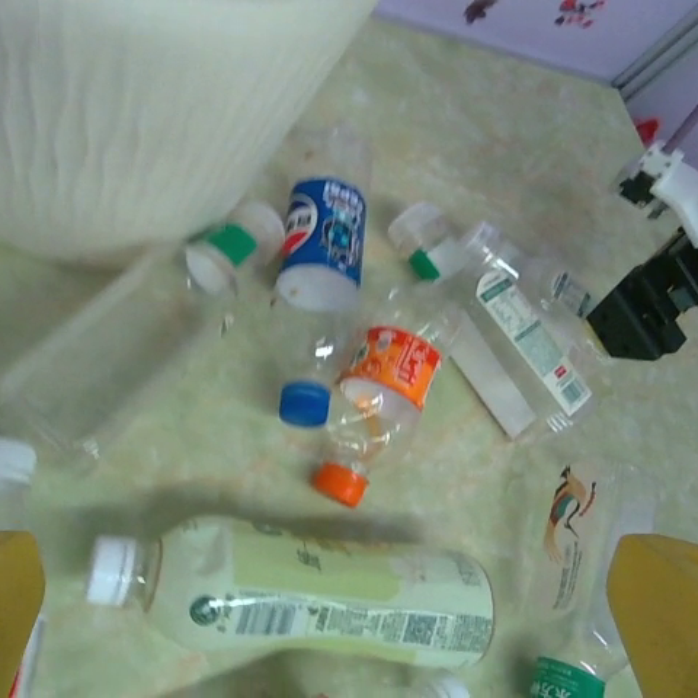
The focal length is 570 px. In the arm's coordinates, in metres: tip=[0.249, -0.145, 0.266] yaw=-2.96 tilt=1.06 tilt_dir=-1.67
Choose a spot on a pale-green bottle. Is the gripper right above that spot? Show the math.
Pale-green bottle: pixel (332, 591)
Going straight down, the gripper lands at: (127, 598)
Offset right in the picture ≈ 0.096 m
Offset up in the picture ≈ 0.007 m
Picture right, in the arm's axes = (cos(yaw), sin(yaw)) = (cos(-2.96), sin(-2.96)) = (-0.984, -0.181)
Picture up, in the arm's axes = (-sin(yaw), cos(yaw)) = (0.181, -0.984)
Move = offset right × picture right + offset up × picture up = 0.096 × (-0.984, -0.181) + 0.007 × (0.181, -0.984) = (-0.093, -0.024) m
Goal = tip + move = (0.249, -0.145) + (-0.093, -0.024) = (0.156, -0.169) m
Length of the move = √((-0.093)² + (-0.024)²) = 0.096 m
Lined up (within 0.02 m)? 0.096 ≥ 0.02, so no
